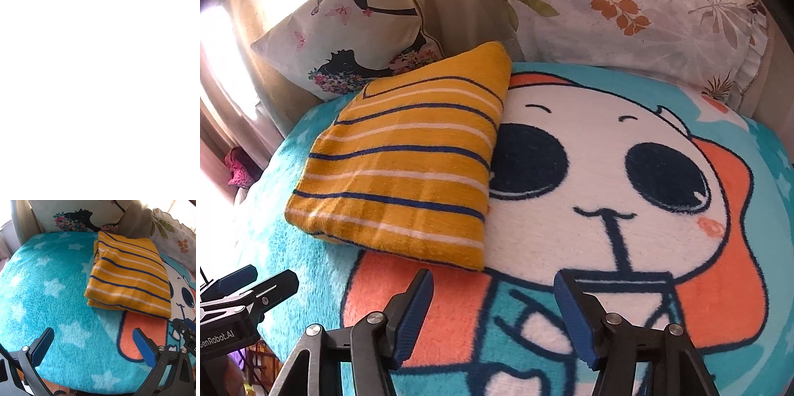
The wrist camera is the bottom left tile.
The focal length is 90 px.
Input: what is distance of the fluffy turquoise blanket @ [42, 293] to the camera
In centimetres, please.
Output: 19.0 centimetres
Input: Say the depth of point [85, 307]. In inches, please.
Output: 7.3 inches
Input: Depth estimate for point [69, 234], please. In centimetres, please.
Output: 30.1 centimetres
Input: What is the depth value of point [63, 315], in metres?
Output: 0.174 metres
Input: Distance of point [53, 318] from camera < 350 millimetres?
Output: yes
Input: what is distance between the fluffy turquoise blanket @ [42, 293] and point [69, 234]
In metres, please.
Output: 0.273 metres
